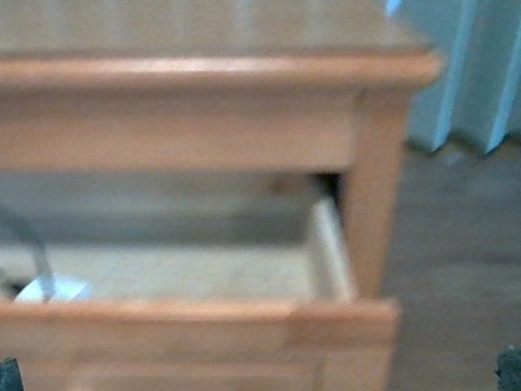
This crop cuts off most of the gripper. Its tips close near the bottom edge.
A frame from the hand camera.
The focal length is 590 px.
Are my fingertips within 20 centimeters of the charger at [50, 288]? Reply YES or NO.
NO
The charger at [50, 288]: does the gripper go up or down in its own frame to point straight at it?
down
